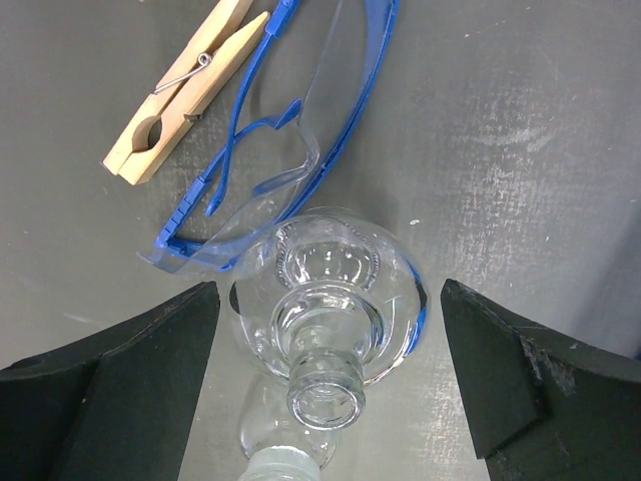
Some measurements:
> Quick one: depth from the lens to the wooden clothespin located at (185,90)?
14.8 cm.
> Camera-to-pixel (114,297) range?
20.4 cm.
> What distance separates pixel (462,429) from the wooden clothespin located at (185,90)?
23.5 cm.
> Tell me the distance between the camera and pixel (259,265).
13.8 cm.
